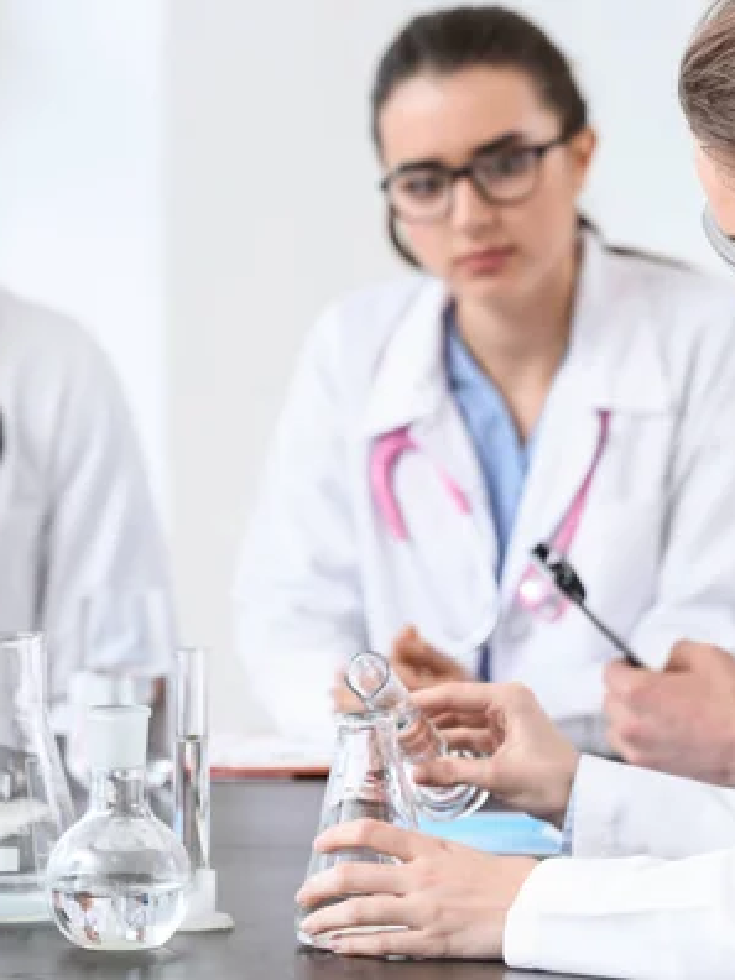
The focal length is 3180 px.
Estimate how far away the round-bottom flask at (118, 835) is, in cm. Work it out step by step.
Endpoints: (118, 705), (117, 952)
Actual size ≈ 13.8 cm
Size in the image = sqrt((118 - 117)^2 + (952 - 705)^2) = 247 px
Distance from the camera = focal length * actual size / size in the image = 3180 * 13.8 / 247 = 177.7 cm
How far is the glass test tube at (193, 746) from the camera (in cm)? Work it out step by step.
Endpoints: (190, 647), (194, 872)
Actual size ≈ 13.3 cm
Size in the image = sqrt((194 - 190)^2 + (872 - 647)^2) = 225 px
Distance from the camera = focal length * actual size / size in the image = 3180 * 13.3 / 225 = 188.0 cm
